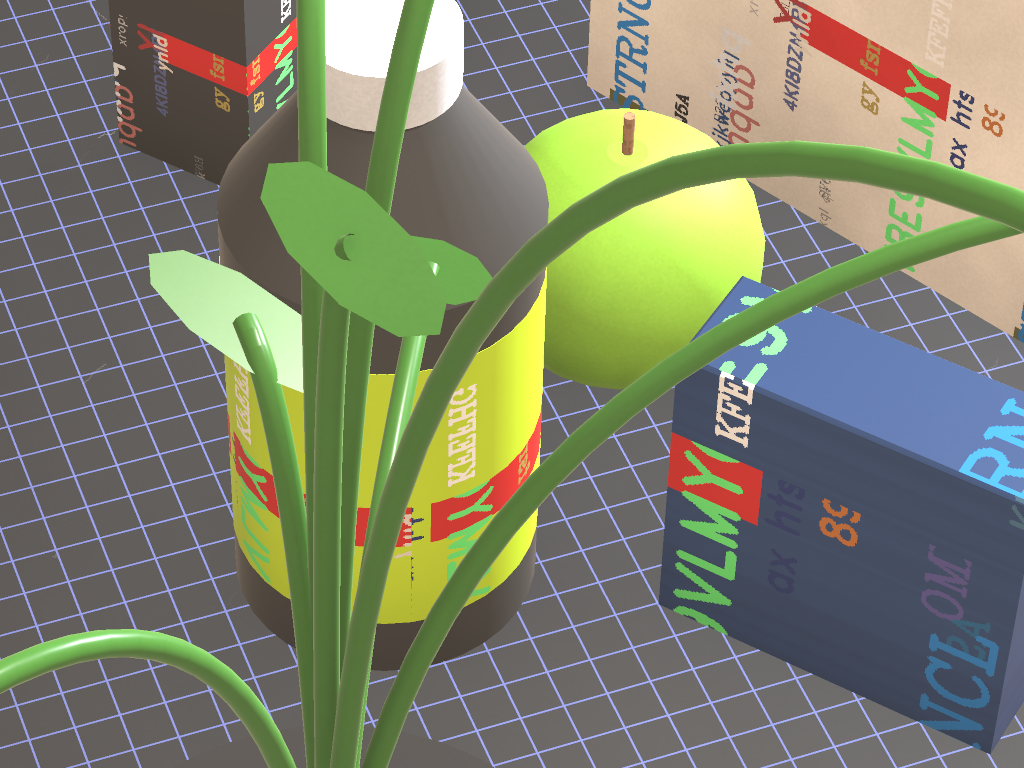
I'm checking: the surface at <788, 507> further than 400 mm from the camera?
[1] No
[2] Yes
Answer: [2]
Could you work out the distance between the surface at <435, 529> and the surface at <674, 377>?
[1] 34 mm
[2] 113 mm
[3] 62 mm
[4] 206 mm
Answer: [4]
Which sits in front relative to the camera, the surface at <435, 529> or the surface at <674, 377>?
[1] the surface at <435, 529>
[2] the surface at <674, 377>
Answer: [2]
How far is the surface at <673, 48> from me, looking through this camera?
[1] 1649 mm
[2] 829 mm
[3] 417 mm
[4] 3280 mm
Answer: [2]
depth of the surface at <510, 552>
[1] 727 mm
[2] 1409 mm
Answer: [1]
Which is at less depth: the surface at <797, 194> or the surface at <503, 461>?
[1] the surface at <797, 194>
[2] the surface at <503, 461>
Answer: [2]
